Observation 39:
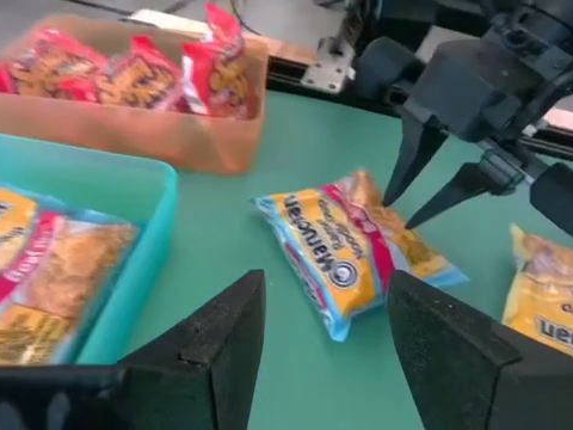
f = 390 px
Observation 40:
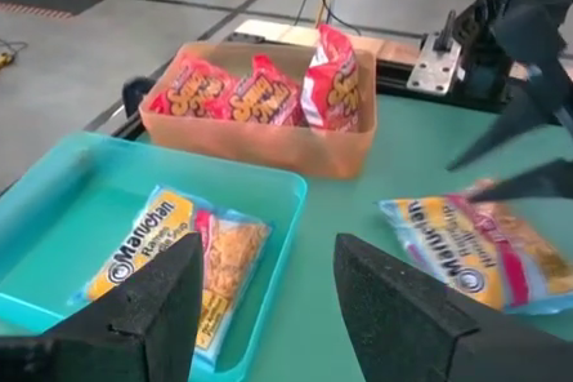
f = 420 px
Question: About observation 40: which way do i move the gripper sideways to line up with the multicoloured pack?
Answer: Right

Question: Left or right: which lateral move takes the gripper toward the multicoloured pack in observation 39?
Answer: Left

